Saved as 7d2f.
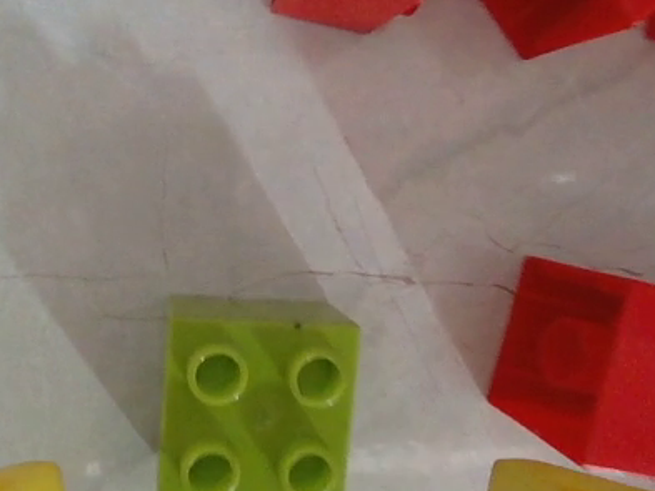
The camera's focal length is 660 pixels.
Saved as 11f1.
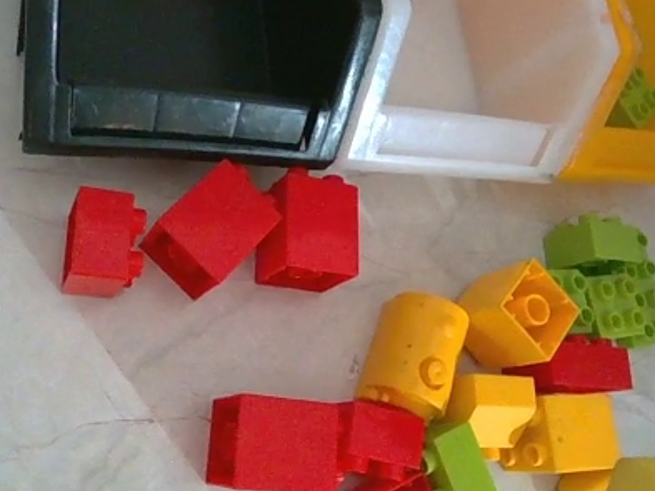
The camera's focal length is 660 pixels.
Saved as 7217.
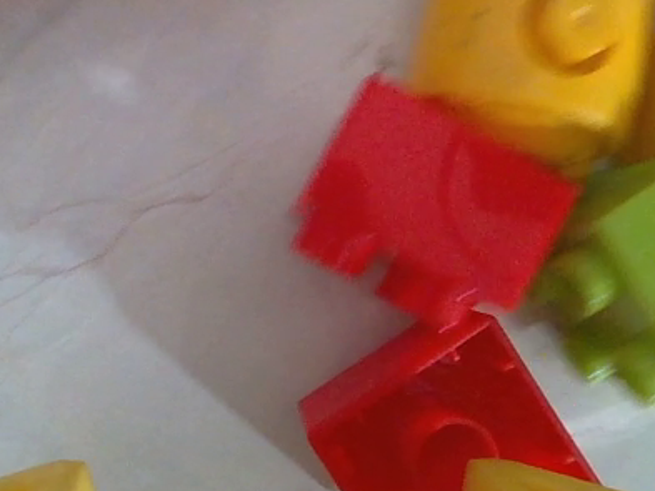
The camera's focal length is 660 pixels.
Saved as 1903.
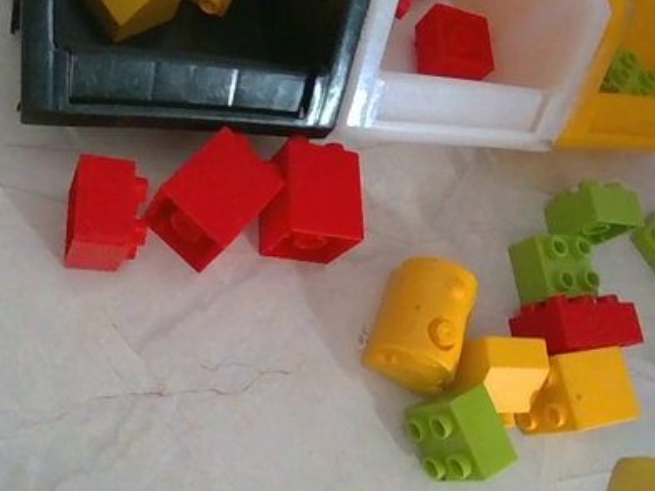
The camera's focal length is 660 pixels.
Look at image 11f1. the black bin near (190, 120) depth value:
236mm
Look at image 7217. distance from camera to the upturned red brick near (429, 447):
95mm
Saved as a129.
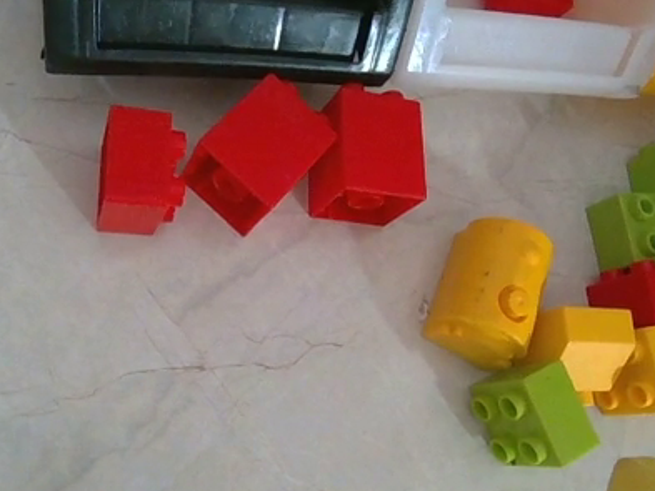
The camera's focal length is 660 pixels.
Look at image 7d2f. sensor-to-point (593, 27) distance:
110mm
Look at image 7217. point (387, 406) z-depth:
97mm
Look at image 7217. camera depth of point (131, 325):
111mm
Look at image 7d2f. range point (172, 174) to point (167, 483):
53mm
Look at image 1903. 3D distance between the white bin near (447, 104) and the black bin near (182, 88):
117mm
